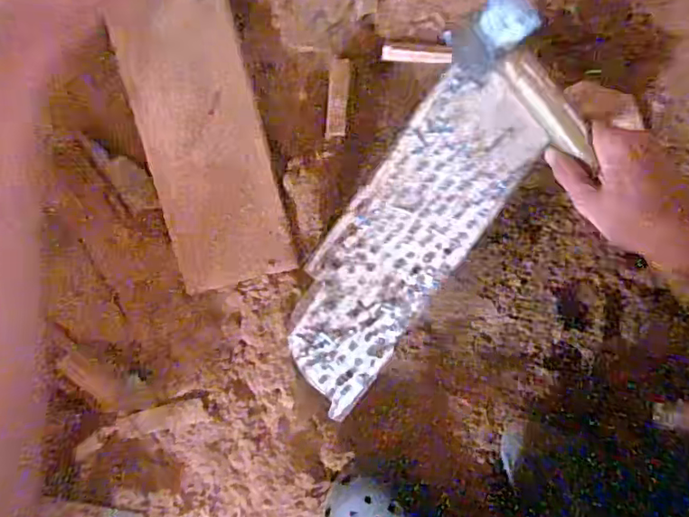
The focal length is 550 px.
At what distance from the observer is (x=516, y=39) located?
1.363ft

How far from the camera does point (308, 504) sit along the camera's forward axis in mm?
576

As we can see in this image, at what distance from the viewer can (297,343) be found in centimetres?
52.2

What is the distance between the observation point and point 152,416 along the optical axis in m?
0.609

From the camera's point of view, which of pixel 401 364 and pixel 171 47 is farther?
pixel 401 364

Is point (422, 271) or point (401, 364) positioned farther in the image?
point (401, 364)

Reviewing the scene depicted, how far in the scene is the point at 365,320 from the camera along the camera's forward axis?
20.10 inches

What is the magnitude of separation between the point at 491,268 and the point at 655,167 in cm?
18.3

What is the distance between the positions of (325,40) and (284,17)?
46 mm

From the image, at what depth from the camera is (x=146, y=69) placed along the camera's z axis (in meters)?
0.528

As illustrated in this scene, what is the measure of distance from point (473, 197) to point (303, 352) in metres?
0.213

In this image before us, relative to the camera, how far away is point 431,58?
0.551 metres

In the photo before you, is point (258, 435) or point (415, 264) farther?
point (258, 435)

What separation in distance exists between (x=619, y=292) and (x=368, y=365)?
25.8 cm

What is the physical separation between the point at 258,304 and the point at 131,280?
0.139 meters

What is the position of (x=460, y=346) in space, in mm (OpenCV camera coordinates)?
(123, 94, 587)

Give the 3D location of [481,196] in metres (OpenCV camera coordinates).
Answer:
(0.123, -0.056, 0.496)

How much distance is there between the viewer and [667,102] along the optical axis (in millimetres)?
531

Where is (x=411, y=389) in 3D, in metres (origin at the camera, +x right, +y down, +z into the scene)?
(0.071, 0.138, 0.584)

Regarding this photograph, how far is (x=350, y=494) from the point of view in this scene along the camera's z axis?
548 millimetres

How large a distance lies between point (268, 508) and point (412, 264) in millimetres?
304
